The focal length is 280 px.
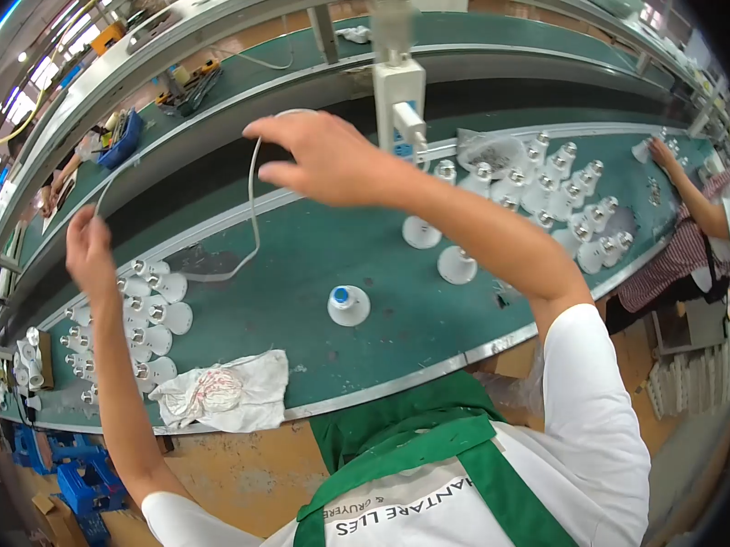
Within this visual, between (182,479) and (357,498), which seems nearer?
(357,498)

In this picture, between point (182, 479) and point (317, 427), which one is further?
point (182, 479)

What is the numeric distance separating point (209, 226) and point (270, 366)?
0.33 m

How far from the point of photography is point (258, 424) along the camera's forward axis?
385 mm

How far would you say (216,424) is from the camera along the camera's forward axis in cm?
38.5

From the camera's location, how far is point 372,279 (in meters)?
0.47

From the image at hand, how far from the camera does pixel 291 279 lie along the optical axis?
0.48 m

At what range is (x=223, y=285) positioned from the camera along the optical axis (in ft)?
1.59

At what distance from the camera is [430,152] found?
53.2 cm

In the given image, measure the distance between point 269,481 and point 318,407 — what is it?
1038 millimetres

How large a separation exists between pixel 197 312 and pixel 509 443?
54.3 cm

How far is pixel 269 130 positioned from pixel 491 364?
0.99m

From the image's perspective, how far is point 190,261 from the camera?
51.0 cm

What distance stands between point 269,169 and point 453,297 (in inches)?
13.53

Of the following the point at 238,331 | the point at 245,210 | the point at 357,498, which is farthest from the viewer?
the point at 245,210

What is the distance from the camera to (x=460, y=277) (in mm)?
444

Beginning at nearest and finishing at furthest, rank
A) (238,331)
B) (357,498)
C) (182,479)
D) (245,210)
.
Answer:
(357,498)
(238,331)
(245,210)
(182,479)

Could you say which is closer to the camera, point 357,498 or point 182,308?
point 357,498

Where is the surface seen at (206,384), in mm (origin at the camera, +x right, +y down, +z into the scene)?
(-270, 192, 397)

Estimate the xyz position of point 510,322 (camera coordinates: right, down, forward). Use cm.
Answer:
(25.1, 8.3, 42.9)

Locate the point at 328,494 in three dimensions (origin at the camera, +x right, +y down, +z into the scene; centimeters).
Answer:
(-3.2, 21.8, 21.0)

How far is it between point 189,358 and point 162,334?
0.250 ft

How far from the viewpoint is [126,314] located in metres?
0.42
